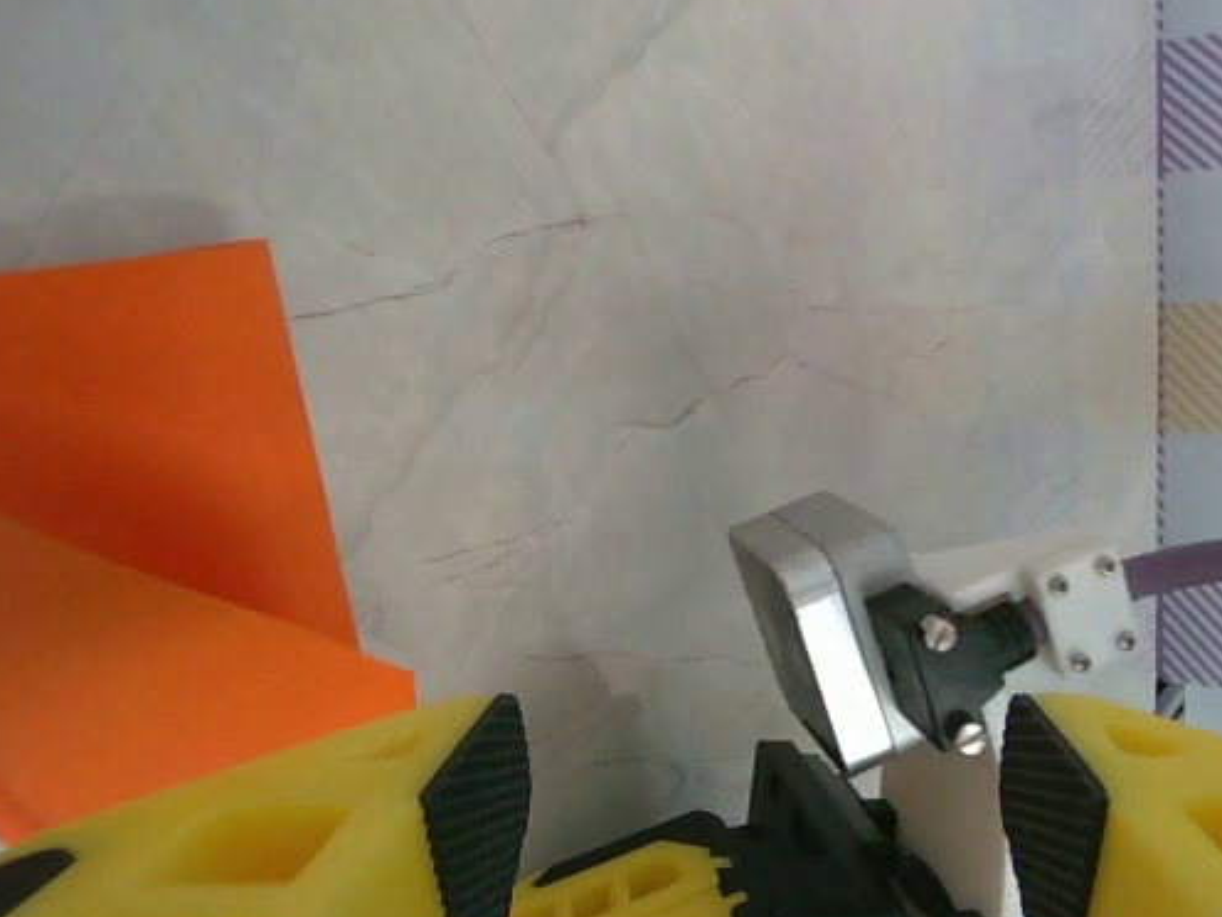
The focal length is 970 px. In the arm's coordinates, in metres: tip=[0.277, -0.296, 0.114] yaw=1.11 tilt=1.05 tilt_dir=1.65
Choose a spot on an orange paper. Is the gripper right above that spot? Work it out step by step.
Orange paper: pixel (146, 437)
Where the gripper would land: (246, 620)
Gap right in the image ≈ -0.014 m
Gap up in the image ≈ 0.029 m
Image right, in the arm's axes = (cos(yaw), sin(yaw)) = (cos(1.11), sin(1.11)) = (0.445, 0.896)
Image up, in the arm's axes = (-sin(yaw), cos(yaw)) = (-0.896, 0.445)
Move = gap right · image right + gap up · image up = -0.014 · (0.445, 0.896) + 0.029 · (-0.896, 0.445) = (-0.032, 0.000) m
Target = tip + move = (0.277, -0.296) + (-0.032, 0.000) = (0.245, -0.296) m
Distance to move = √((-0.032)² + 0.000²) = 0.032 m
Lined up (within 0.02 m)? 0.032 ≥ 0.02, so no
